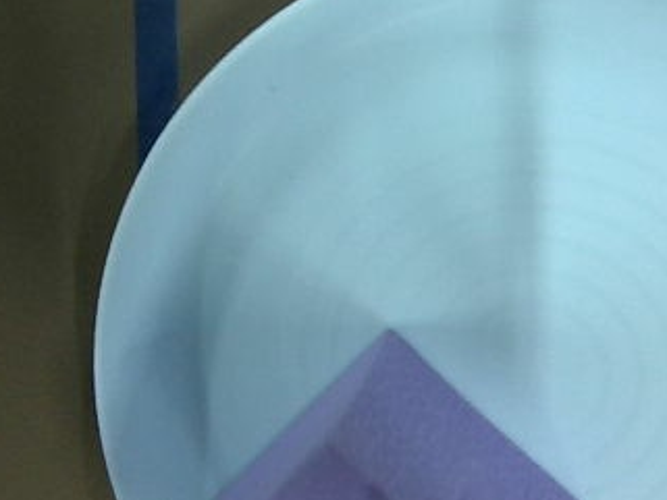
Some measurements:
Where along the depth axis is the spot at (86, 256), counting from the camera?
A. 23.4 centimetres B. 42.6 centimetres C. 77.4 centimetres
A
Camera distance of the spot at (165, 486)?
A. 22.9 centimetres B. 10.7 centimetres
A
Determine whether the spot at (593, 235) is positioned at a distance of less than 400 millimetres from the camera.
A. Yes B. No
A
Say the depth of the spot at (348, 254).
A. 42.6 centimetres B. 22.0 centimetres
B
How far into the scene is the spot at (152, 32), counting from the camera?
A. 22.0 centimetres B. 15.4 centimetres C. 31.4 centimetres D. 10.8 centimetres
A
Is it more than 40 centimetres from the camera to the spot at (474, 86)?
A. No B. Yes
A
